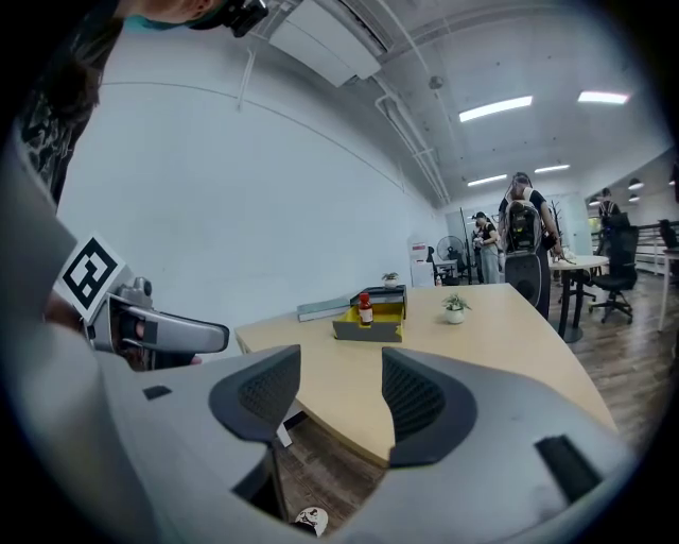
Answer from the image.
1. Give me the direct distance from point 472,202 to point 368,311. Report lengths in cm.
587cm
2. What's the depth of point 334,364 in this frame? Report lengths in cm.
33cm
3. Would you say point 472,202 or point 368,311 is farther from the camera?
point 472,202
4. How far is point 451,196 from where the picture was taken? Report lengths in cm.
437cm
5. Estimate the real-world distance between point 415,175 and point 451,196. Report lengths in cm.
191cm
